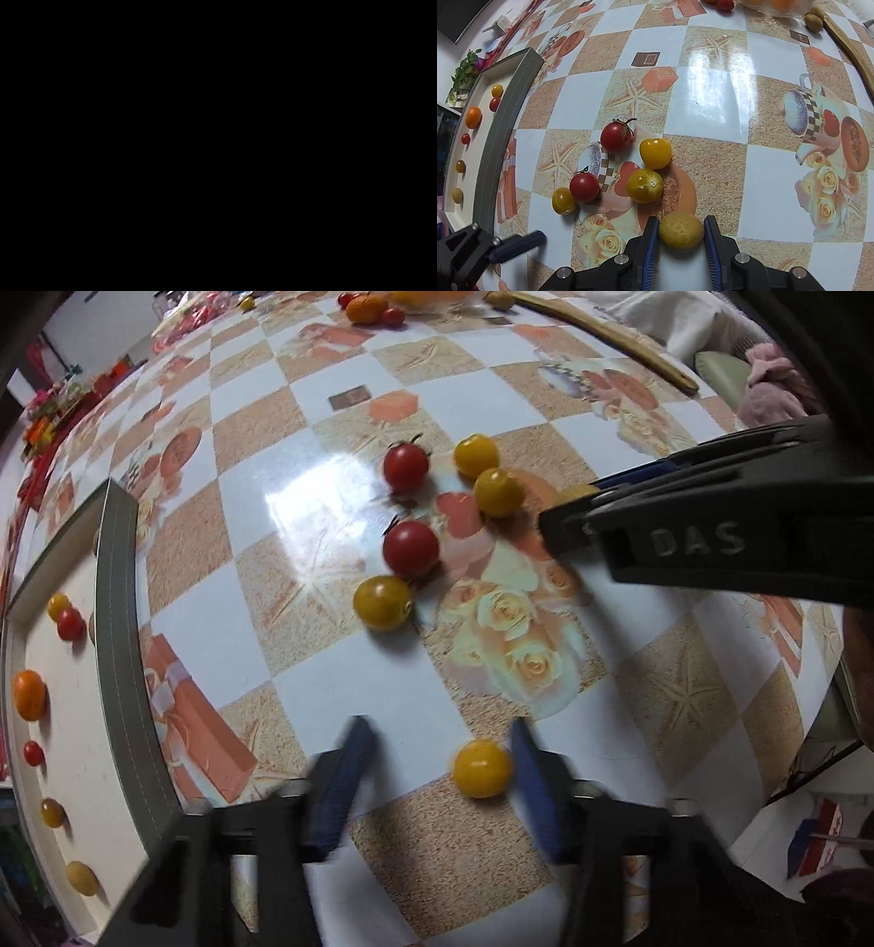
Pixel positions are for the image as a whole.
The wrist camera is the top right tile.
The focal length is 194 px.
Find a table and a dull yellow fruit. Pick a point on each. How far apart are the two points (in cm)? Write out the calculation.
Table: at (717, 101), depth ~ 14.2 cm
Dull yellow fruit: at (681, 231), depth ~ 10.7 cm
Offset in the image plane ~ 9.4 cm
Depth offset = 14.2 - 10.7 = 3.5 cm
Straight-line distance = sqrt(offset in the image plane**2 + depth offset**2) = sqrt(9.4**2 + 3.5**2) = 10.0 cm
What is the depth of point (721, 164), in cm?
13.3
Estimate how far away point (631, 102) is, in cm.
15.1
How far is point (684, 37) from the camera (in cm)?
16.0
